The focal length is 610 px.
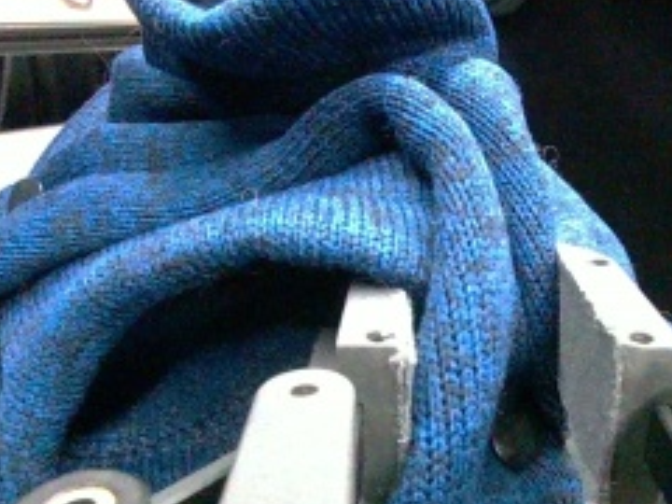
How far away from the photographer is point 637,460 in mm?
74

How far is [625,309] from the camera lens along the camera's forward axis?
7.8cm

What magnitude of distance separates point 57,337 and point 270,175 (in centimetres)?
3.9

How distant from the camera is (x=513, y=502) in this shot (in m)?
0.088

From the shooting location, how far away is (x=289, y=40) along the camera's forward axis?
10.1 cm

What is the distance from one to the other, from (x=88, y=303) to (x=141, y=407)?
2.1 centimetres

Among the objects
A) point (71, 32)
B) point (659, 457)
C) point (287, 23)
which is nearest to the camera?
point (659, 457)

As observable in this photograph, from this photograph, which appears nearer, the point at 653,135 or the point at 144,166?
the point at 144,166

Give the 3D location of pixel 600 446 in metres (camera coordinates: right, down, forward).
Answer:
(0.035, 0.026, 0.076)

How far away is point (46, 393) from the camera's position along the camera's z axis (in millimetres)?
95

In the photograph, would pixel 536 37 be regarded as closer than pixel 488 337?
No

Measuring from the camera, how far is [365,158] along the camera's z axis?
103 millimetres

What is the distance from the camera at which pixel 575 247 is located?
0.320 feet

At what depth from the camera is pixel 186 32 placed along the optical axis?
0.103 m

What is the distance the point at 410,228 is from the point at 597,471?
4.3cm

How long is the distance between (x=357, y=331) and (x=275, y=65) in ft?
0.175

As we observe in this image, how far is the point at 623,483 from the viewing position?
75 mm

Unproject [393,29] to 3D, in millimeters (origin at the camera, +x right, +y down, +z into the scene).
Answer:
(10, -38, 103)

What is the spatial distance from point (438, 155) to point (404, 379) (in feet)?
0.114

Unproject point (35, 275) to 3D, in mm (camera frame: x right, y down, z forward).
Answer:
(-47, 4, 105)

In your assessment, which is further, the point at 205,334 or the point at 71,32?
the point at 71,32

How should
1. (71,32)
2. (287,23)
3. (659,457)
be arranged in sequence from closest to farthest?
1. (659,457)
2. (287,23)
3. (71,32)
